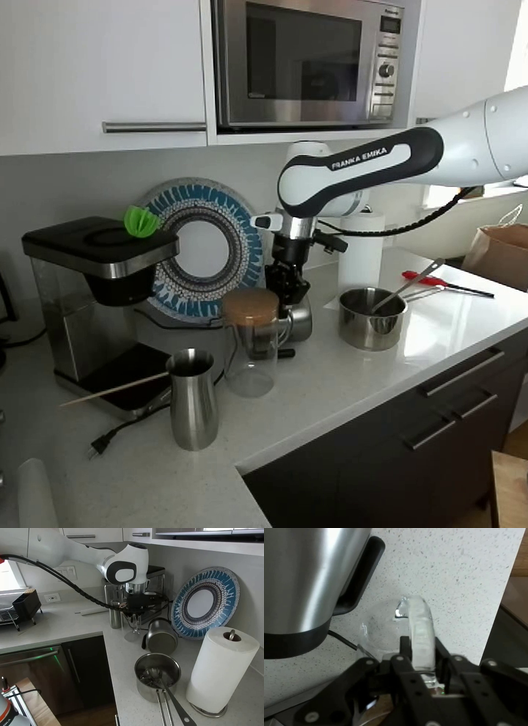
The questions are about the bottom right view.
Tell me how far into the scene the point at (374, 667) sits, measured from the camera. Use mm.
Around 117 mm.
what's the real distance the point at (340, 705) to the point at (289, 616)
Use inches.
Approximately 5 in.
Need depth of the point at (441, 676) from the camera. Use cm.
15 cm, roughly.
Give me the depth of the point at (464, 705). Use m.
About 0.09 m.
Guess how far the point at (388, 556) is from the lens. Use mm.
About 277 mm.
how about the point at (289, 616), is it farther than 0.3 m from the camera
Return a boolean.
False
